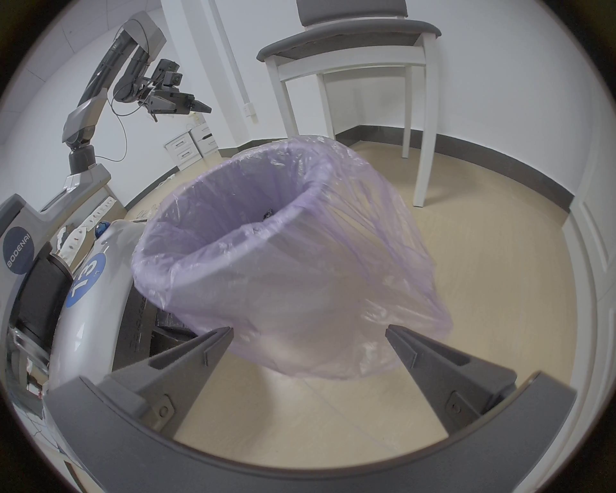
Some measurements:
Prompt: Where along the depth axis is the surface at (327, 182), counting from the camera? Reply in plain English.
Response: Looks like 11.2 centimetres.

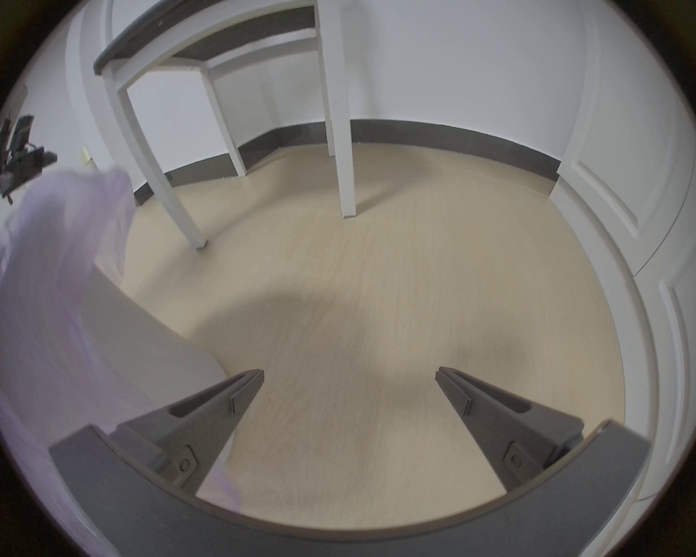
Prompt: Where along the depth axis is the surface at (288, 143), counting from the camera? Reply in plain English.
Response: Looks like 70.3 centimetres.

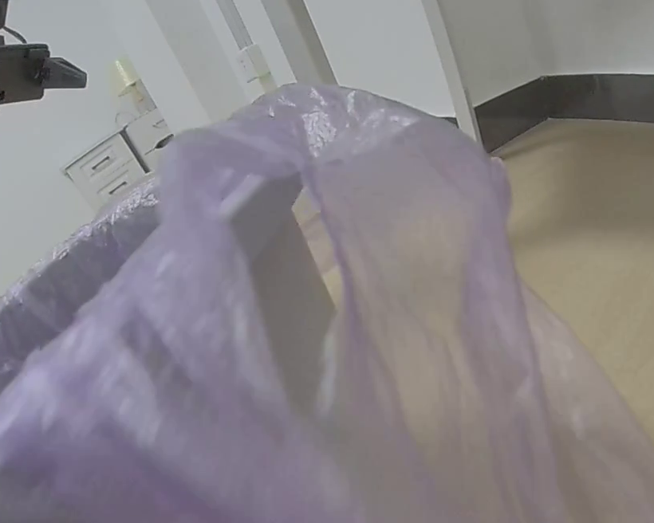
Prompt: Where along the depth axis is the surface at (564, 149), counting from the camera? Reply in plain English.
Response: Looks like 67.4 centimetres.

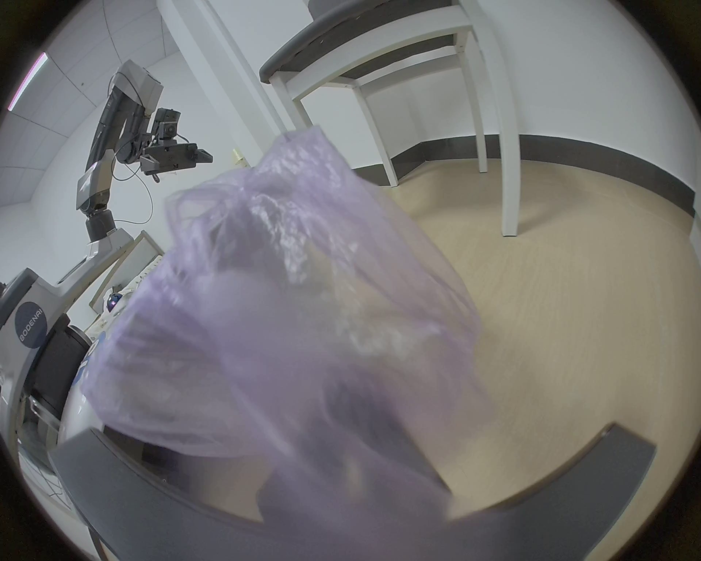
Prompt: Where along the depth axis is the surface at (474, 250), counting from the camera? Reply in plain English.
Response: Looks like 30.6 centimetres.

